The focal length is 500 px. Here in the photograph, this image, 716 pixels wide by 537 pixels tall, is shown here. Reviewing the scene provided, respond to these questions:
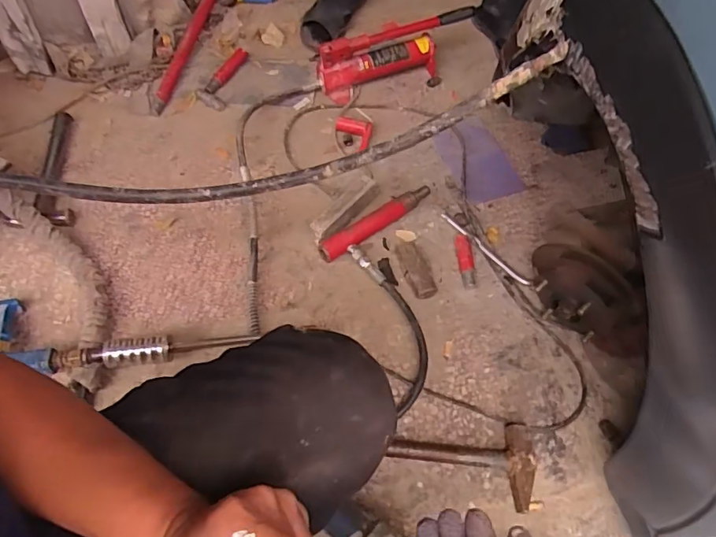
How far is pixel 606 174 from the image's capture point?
1108 millimetres

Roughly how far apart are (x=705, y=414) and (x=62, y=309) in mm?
955

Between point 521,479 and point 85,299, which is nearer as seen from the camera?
point 521,479

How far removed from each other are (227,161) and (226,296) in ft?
1.098

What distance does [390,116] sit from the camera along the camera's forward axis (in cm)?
119.4

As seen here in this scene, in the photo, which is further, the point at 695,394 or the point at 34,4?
the point at 34,4

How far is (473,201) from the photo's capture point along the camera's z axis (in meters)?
1.049

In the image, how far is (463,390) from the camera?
0.843m

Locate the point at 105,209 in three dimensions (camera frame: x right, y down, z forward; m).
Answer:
(-0.517, -0.122, 1.023)

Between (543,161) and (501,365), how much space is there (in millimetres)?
510

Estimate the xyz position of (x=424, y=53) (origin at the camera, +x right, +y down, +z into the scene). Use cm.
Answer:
(16.3, -52.2, 121.6)

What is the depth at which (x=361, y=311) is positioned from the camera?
93.3cm

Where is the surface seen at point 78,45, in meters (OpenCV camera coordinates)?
(-0.687, -0.549, 1.230)

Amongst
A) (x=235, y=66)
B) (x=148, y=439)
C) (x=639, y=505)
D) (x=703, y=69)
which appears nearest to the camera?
(x=148, y=439)

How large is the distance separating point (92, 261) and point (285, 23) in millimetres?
807

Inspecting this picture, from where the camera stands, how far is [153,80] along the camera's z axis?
1219 millimetres

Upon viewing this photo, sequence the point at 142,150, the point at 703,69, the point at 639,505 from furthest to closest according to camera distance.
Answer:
1. the point at 142,150
2. the point at 703,69
3. the point at 639,505

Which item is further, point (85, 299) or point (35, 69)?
point (35, 69)

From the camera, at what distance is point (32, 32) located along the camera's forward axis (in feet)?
3.781

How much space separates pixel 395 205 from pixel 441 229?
0.106 m

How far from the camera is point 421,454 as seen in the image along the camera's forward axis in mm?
762

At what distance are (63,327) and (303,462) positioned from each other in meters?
0.674

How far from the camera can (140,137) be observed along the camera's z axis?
44.42 inches
